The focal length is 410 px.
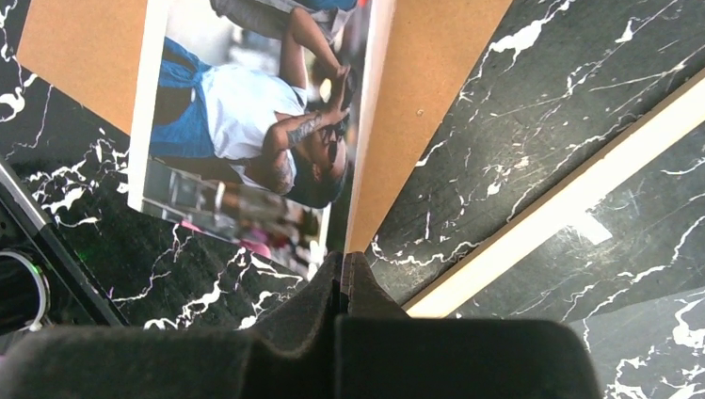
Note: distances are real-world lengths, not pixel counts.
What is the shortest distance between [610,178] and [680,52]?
7.5cm

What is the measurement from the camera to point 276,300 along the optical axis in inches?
11.31

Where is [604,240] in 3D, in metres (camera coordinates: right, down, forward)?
(0.143, 0.023, 0.225)

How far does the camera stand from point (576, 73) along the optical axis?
220 millimetres

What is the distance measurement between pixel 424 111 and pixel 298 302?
0.174 m

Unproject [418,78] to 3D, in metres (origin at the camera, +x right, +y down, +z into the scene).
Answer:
(0.039, -0.071, 0.240)

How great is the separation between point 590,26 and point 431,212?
132 millimetres

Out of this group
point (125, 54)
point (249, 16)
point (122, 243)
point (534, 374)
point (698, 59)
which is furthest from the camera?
point (122, 243)

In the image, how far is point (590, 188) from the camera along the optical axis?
0.207 m

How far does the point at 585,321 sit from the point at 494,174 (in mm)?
102

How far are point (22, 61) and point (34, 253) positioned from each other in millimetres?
150

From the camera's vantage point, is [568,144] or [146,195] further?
[146,195]

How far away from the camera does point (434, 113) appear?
0.785 feet

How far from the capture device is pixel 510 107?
23.1 cm

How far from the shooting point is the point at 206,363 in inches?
1.28

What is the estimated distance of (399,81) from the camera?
0.243 meters

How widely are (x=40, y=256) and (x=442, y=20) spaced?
354 millimetres

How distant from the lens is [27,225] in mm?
344

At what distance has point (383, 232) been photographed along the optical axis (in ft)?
0.853

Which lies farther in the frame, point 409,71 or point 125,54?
point 125,54

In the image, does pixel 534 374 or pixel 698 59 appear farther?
pixel 698 59

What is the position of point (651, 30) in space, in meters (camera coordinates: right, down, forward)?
(0.156, -0.088, 0.208)

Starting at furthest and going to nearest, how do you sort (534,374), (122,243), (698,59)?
(122,243) > (698,59) > (534,374)
